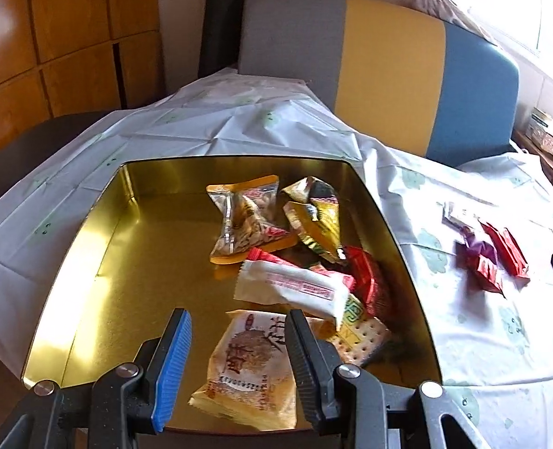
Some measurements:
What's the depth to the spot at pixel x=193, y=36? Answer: 115 cm, roughly.
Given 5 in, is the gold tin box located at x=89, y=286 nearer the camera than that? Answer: No.
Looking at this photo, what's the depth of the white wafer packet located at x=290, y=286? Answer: That's 20 cm.
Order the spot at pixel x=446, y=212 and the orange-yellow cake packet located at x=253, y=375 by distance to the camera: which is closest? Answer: The orange-yellow cake packet located at x=253, y=375 sits closer.
